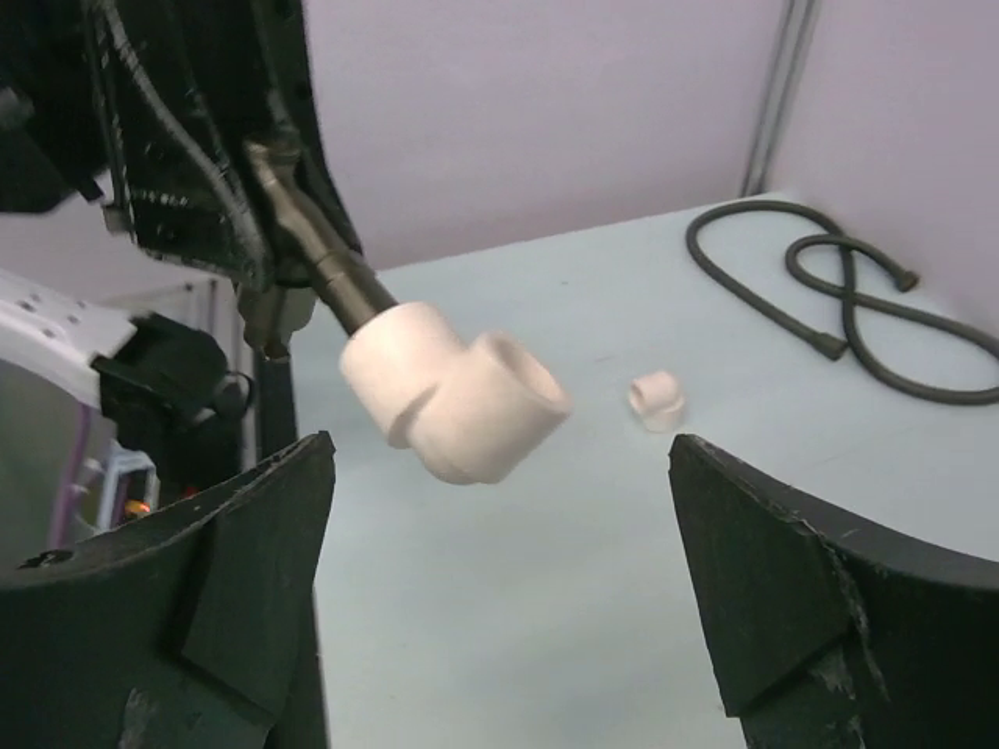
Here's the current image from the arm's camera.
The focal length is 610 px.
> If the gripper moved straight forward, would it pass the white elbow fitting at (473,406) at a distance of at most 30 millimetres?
Yes.
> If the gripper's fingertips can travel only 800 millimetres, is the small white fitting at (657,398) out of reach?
No.
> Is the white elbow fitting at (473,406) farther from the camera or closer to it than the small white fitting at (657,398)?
closer
